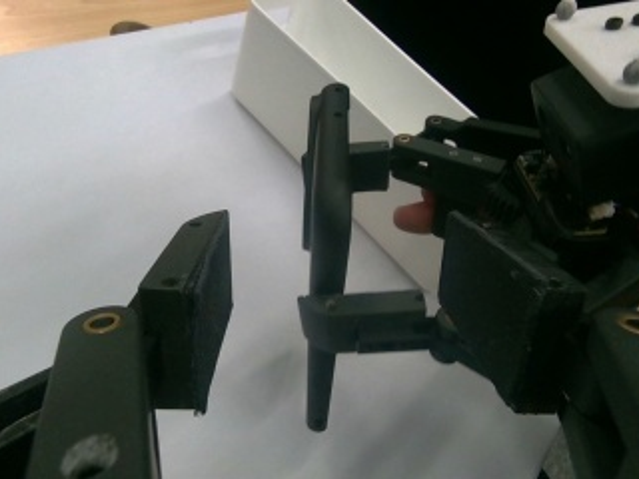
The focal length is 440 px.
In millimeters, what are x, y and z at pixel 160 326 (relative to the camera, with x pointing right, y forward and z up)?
(-27, 72, -15)

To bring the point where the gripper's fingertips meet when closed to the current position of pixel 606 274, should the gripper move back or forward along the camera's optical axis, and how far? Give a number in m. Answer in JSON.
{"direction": "forward", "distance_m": 0.031}

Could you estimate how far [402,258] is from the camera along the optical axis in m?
0.355

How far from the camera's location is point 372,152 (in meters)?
0.195

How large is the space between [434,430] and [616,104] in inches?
9.43

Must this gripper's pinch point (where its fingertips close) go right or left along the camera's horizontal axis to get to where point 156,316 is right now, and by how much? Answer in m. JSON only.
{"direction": "left", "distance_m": 0.031}

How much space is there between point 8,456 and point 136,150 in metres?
0.303

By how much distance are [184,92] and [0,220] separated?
18.7 cm

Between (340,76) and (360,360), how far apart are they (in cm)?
25.5

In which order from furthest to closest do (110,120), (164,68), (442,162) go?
(164,68) → (110,120) → (442,162)

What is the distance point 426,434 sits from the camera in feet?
0.968

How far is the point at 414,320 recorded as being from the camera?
0.137 meters

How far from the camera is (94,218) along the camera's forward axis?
284 millimetres

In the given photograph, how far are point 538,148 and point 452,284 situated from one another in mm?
117

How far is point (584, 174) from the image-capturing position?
0.462 feet

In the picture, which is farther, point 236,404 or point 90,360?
point 236,404

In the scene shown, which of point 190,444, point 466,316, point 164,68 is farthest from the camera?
point 164,68

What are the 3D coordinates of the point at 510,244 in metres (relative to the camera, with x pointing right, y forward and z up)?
(0.036, 0.084, -0.001)

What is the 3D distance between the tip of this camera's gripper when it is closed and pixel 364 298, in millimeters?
34

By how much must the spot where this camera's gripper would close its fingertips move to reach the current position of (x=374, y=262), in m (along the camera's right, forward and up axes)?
(0.041, 0.245, -0.017)

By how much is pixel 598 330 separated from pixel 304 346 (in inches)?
9.48

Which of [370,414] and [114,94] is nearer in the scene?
[370,414]

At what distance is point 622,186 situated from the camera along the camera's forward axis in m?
0.141

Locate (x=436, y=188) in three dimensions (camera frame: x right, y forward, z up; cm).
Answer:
(5.2, 19.9, 2.3)

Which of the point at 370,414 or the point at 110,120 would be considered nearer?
the point at 370,414

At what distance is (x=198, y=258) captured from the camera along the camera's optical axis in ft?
0.266

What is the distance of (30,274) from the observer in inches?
9.79
